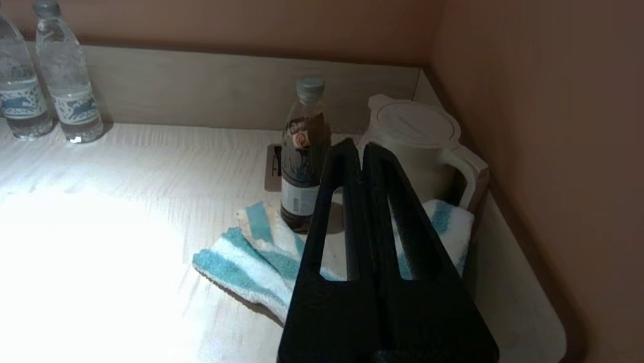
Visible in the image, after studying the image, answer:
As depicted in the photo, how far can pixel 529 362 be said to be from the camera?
0.394 metres

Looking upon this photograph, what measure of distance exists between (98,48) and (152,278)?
16.28 inches

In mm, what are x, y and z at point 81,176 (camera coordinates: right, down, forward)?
(-385, -8, 655)

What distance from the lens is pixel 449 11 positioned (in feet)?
2.120

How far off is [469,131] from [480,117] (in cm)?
3.2

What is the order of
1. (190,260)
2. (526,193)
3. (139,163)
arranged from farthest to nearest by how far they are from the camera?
(139,163) → (190,260) → (526,193)

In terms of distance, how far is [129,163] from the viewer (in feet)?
2.261

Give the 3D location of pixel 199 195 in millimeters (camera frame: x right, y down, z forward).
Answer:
(-193, 21, 646)

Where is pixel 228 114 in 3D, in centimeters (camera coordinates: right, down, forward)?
(-17.8, -12.7, 77.2)

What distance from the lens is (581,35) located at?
0.355 meters

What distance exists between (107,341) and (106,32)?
0.504m

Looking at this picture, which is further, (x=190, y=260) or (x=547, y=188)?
(x=190, y=260)

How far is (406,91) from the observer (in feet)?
2.466

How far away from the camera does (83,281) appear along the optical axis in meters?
0.512

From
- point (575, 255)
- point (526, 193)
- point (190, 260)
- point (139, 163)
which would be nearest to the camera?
point (575, 255)

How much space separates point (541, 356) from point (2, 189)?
29.31 inches

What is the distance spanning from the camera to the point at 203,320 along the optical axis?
1.600 feet

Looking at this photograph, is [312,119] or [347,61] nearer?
[312,119]

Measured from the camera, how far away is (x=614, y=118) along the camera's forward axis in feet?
1.047

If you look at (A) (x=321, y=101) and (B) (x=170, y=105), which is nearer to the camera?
(A) (x=321, y=101)

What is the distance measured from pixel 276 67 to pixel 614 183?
542mm

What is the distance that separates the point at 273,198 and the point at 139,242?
203 mm

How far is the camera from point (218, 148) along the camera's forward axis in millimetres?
740
